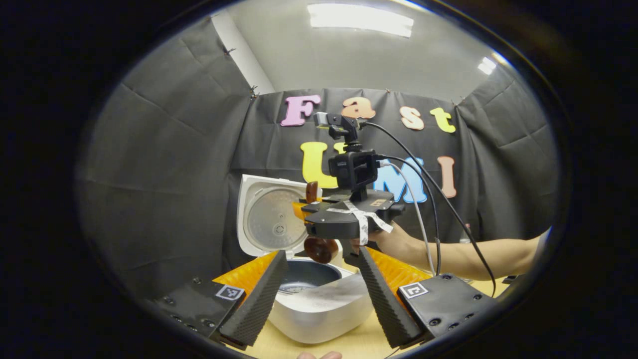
The distance between the lens and point x=314, y=155 is 970 mm.
Point x=438, y=181 appears at a camera distance of 830 mm.
Of the pair point x=227, y=156 and point x=302, y=100, the one farther out is point x=302, y=100.
Measured point to point, point x=302, y=100 and point x=328, y=144 are 505 mm apart.
The distance of point x=411, y=279 from point x=438, y=181 is about 1045 mm.
Of point x=411, y=279 and point x=328, y=144, nearest the camera position is point x=411, y=279.
From where the picture was taken, point x=362, y=233 is about 168 mm away.
